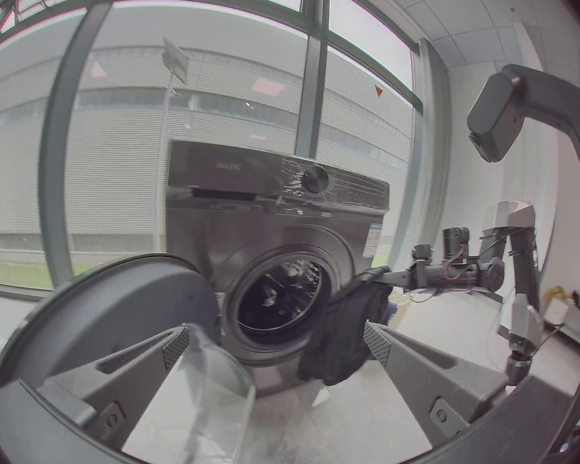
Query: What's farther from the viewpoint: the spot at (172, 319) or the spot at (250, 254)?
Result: spot at (250, 254)
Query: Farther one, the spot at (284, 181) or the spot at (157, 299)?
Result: spot at (284, 181)
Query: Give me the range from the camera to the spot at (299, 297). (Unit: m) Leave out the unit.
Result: 0.758
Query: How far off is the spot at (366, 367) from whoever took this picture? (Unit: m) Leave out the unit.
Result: 0.753
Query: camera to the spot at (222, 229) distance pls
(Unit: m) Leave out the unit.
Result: 0.335
